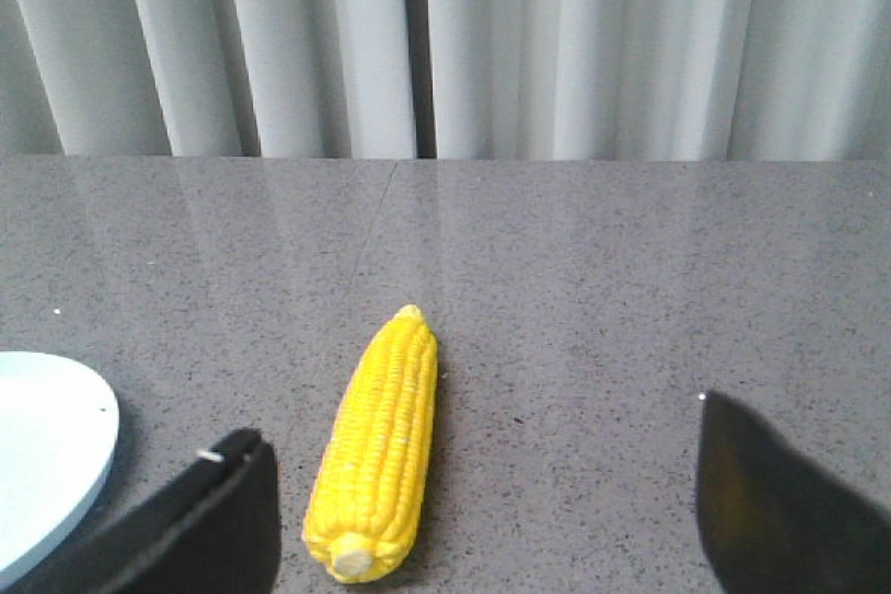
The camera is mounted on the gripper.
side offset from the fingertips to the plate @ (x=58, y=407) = Left: 23.9 centimeters.
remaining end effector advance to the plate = 26.5 centimeters.
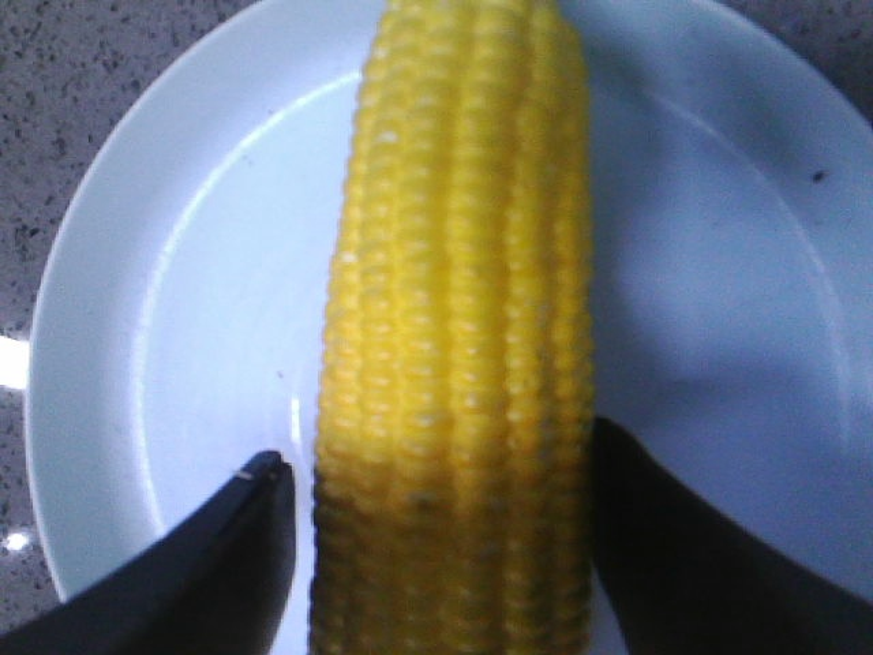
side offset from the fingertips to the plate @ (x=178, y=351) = Left: 6.5 centimeters.
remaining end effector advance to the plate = 5.1 centimeters.
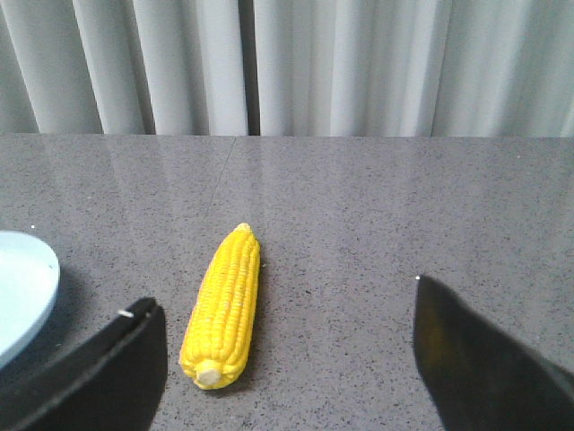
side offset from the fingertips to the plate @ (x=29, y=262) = Left: 25.1 centimeters.
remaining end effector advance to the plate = 28.3 centimeters.
